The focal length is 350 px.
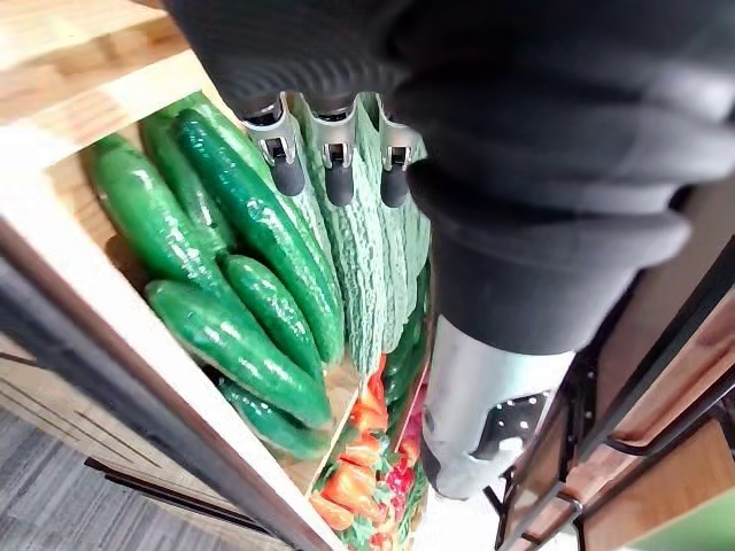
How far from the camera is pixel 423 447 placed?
10.8 cm

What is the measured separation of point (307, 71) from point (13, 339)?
9.8cm

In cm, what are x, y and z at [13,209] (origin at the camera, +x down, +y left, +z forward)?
(-1.5, 7.3, 6.8)

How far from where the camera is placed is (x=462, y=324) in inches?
3.02

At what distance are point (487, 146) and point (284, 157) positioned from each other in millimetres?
128

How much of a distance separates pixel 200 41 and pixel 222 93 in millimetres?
18

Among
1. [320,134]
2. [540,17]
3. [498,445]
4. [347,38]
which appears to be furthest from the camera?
[320,134]

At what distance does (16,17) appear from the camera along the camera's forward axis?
92mm

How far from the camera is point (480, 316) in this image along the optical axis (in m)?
0.072

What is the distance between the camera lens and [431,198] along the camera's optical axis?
0.209 feet

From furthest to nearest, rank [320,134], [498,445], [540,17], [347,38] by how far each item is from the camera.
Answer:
1. [320,134]
2. [498,445]
3. [347,38]
4. [540,17]

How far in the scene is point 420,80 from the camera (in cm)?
5.5

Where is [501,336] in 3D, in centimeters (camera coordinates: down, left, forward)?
(1.1, -2.5, 7.2)

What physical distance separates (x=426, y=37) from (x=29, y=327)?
103mm

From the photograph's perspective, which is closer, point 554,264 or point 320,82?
point 554,264

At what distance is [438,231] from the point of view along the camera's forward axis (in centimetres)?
6.7

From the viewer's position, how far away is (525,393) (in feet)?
0.262

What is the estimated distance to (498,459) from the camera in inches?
3.62

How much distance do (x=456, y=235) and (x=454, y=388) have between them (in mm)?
43

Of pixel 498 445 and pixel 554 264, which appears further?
pixel 498 445

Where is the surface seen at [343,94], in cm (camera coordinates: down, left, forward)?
(-4.9, 0.9, 9.0)

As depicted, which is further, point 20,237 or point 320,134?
point 320,134

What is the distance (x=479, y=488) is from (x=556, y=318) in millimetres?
65
